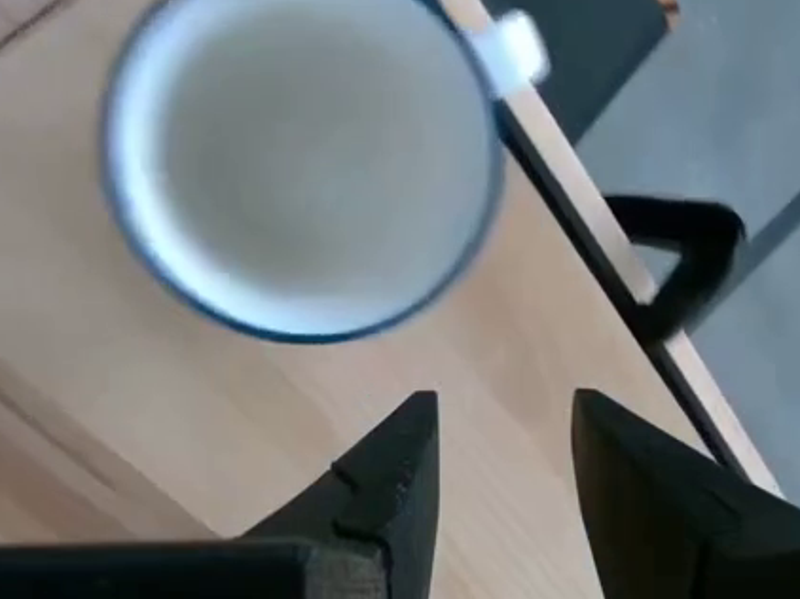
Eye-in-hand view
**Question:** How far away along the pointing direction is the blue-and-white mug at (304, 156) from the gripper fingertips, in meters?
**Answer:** 0.040

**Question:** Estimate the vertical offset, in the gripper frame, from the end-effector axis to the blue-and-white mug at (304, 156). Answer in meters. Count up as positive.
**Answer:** 0.041

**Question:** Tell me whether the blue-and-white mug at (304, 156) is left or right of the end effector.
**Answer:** left

